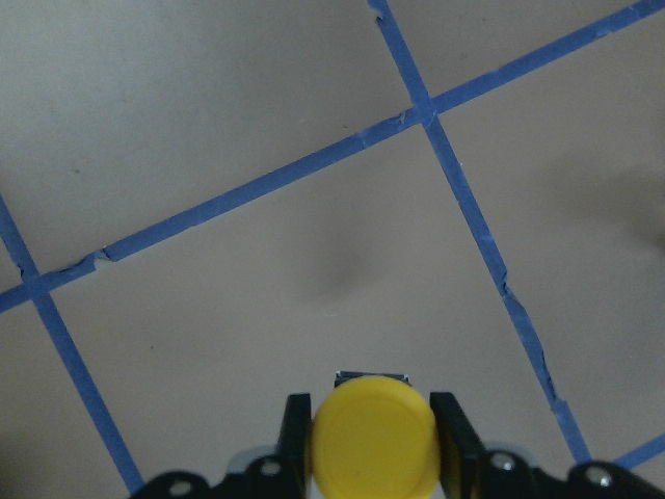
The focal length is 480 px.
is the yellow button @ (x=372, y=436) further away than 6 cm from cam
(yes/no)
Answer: yes
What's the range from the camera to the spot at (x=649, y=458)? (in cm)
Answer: 28.3 cm
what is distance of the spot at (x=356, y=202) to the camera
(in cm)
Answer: 27.3 cm
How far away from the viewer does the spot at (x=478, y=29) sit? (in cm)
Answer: 27.3 cm
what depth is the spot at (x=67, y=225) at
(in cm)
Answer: 26.8 cm
